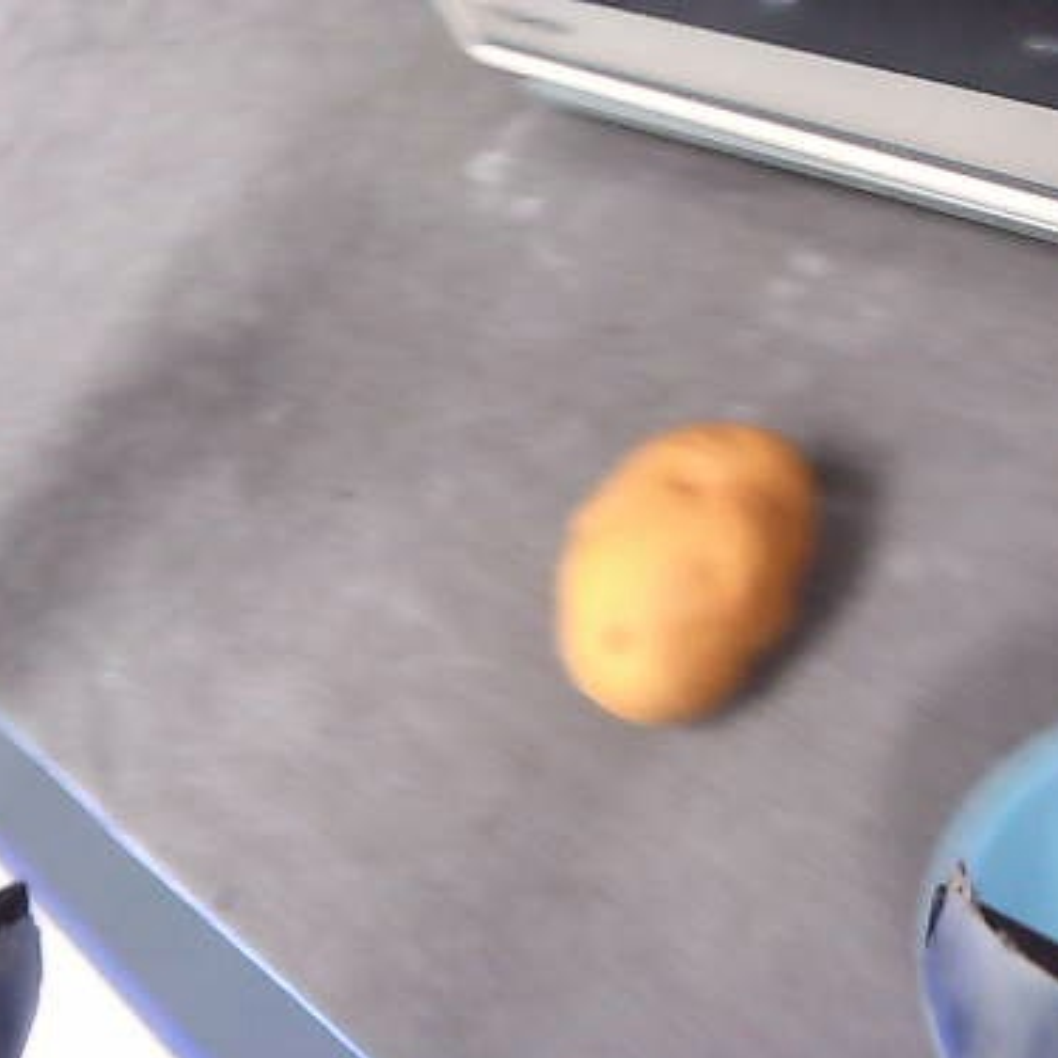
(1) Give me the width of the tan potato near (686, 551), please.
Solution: 0.07 m
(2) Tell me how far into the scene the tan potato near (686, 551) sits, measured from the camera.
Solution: 0.35 m
